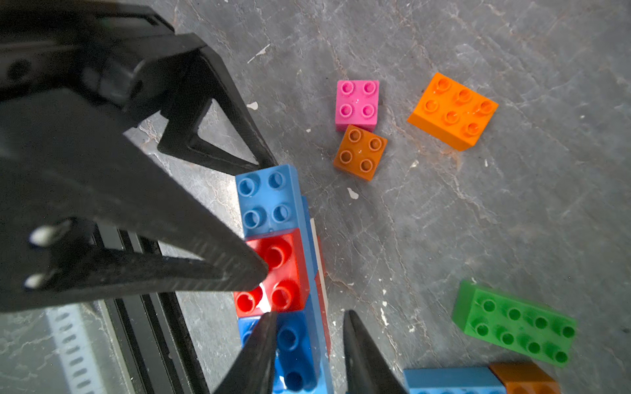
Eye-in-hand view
- Compute the distance along the gripper's forward axis from the finger tips to the long blue brick at x=430, y=381. Give it in inches.
- roughly 1.1 inches
- What's the along-axis gap between the gripper tips and the green brick at x=509, y=322 (inches)?
- roughly 1.5 inches
- Which gripper-frame move puts the fingers right at the orange brick at x=452, y=114 (inches)?
- right 4.0 inches / up 2.6 inches / forward 4.1 inches
